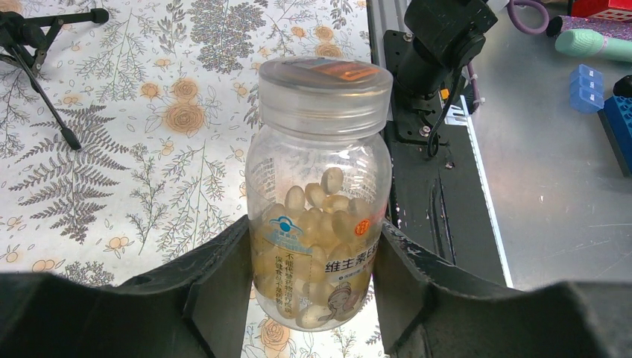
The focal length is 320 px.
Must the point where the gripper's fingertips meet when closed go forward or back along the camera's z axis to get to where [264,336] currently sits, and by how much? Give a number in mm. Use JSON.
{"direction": "forward", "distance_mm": 138}

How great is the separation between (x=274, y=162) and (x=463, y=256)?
1.073 feet

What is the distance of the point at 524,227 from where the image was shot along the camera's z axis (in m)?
0.391

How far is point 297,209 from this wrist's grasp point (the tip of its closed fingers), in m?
0.054

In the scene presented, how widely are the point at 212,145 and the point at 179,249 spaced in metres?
0.120

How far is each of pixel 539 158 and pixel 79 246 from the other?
0.560 metres

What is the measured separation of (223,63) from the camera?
41.4 cm

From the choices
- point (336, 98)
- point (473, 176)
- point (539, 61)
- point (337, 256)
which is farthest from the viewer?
point (539, 61)

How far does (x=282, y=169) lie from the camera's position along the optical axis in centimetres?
9.4

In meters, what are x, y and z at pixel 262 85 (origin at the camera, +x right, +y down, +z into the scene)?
(-0.015, -0.027, 0.088)

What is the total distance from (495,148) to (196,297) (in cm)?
46.3

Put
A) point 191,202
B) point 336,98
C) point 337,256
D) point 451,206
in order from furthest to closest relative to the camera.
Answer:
1. point 451,206
2. point 191,202
3. point 337,256
4. point 336,98

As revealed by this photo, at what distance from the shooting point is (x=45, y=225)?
0.292m

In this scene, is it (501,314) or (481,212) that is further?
(481,212)

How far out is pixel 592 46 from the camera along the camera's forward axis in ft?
1.755

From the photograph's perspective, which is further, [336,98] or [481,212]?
[481,212]

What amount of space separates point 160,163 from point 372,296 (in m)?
0.260

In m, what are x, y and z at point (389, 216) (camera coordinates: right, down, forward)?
(0.082, 0.039, 0.365)

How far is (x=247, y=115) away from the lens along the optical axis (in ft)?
1.267

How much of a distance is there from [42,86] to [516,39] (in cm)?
70.4

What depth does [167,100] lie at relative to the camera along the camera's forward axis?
0.375 m

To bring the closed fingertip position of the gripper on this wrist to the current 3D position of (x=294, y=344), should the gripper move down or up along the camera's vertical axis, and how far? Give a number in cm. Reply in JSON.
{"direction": "down", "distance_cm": 12.9}

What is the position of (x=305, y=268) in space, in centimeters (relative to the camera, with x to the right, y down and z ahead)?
(-0.4, 2.8, 10.6)

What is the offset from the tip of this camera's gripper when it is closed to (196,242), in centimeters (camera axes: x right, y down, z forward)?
(-11.6, 4.0, 16.2)

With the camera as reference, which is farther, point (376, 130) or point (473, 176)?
point (473, 176)

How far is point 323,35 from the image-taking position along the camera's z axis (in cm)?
47.2

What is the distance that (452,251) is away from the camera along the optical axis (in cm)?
35.8
